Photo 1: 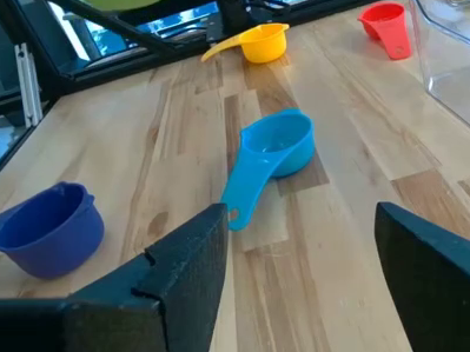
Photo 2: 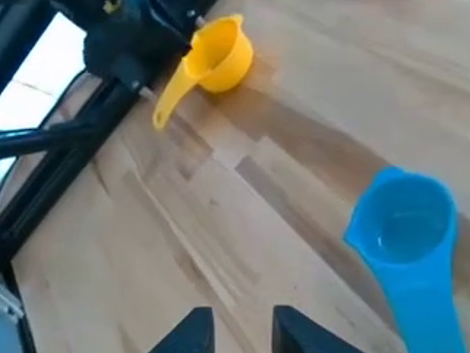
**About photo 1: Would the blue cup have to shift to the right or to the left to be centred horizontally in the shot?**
right

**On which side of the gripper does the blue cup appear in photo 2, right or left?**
right

